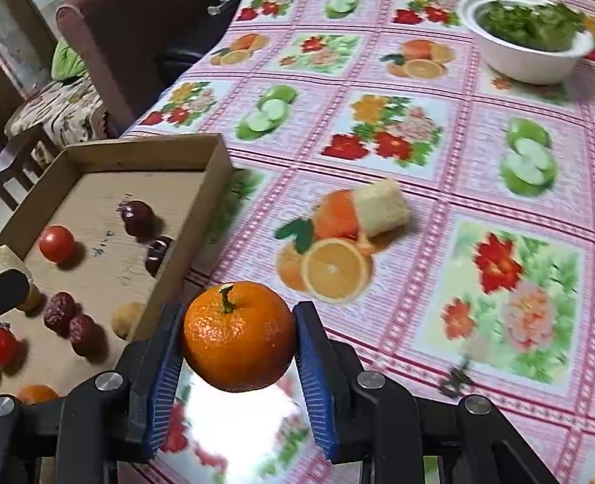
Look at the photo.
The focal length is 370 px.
What distance is the fruit-print tablecloth at (x=497, y=175) from the camera at? 244 millimeters
Checking: how far is the spot at pixel (x=465, y=263) from my camera right now? 213 millimeters
What is the distance between the camera and the stem at (x=226, y=302)? 105 millimeters
Which is the far one, the tray at (x=143, y=151) or the spot at pixel (x=261, y=83)? the spot at pixel (x=261, y=83)
